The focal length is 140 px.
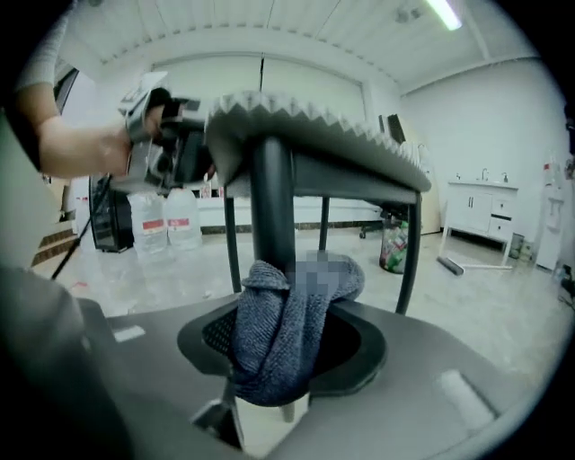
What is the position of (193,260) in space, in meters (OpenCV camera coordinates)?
(-0.596, 0.219, 0.777)

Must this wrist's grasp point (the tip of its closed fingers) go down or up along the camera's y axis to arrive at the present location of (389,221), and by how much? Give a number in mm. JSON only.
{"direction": "up", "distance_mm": 84}

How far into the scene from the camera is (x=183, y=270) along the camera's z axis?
25.10 inches

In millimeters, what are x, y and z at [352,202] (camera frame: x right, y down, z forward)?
(985, -350, 1831)

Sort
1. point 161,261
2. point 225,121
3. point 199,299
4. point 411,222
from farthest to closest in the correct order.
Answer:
point 161,261 > point 199,299 > point 411,222 > point 225,121

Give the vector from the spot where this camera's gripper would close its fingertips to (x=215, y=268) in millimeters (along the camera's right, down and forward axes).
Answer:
(-391, 185, 603)

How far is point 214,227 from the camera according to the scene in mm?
1415

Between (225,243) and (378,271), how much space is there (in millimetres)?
1158

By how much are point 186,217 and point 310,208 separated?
4.361ft

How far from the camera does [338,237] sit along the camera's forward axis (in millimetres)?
1367

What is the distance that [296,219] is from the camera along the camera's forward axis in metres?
1.658

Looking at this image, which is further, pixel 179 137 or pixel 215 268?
pixel 215 268

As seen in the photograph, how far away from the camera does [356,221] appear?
1.924 meters

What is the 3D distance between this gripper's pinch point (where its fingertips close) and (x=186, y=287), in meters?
0.631

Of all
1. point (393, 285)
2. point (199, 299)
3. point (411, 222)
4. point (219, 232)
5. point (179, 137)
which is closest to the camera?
point (179, 137)

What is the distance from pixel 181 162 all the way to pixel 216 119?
0.114 meters

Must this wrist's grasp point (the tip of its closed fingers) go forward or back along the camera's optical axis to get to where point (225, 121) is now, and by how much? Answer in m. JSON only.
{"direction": "back", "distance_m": 0.029}

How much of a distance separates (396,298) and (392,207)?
1.077 metres

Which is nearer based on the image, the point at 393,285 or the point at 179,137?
the point at 179,137

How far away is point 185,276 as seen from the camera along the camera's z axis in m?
0.592

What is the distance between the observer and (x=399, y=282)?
536 mm

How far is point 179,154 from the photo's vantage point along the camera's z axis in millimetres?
141

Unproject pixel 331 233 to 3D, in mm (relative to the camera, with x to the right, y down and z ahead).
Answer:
(558, 77, 1549)

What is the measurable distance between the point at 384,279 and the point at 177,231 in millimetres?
1371

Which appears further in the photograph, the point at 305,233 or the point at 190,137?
the point at 305,233

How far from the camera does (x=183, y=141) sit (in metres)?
0.135

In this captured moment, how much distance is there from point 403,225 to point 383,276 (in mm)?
323
